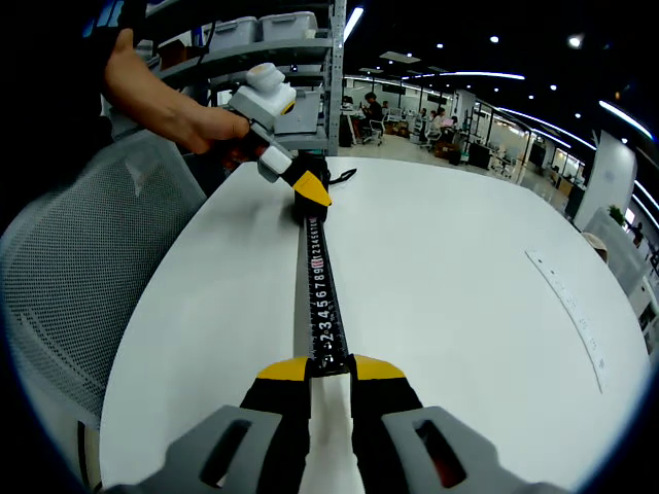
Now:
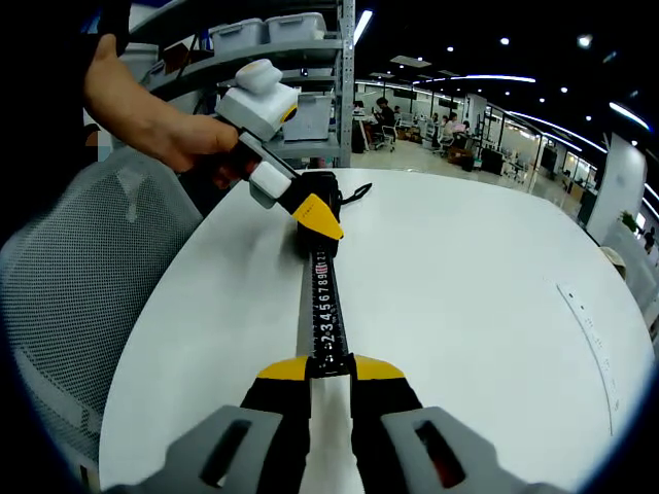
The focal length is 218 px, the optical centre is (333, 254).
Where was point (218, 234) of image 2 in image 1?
[222, 210]
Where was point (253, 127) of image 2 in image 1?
[261, 119]
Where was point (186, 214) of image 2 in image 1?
[192, 195]
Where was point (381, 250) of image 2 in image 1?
[363, 220]
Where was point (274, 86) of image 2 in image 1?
[278, 86]
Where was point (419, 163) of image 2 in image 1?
[406, 156]
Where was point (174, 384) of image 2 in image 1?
[186, 327]
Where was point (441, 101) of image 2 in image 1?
[429, 96]
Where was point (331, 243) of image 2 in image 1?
[321, 209]
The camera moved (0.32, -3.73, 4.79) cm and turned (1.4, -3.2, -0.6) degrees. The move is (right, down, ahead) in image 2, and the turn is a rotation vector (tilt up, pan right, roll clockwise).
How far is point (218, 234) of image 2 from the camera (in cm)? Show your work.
In image 1: (222, 210)
Lens distortion: too large to triangulate
Depth by eye ≈ 29.4 cm
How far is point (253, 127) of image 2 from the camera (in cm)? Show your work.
In image 1: (261, 119)
Lens distortion: too large to triangulate
Depth by eye ≈ 17.3 cm
